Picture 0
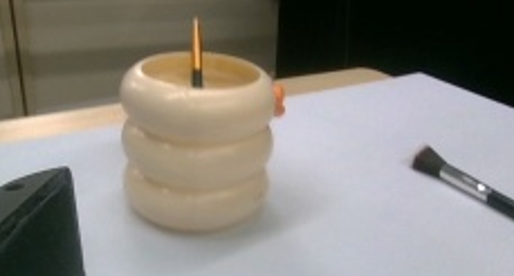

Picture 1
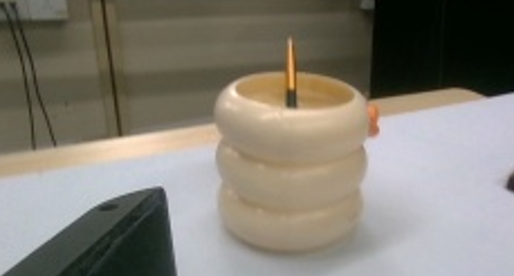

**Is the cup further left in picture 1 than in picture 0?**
No.

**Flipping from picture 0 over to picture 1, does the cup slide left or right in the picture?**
Right.

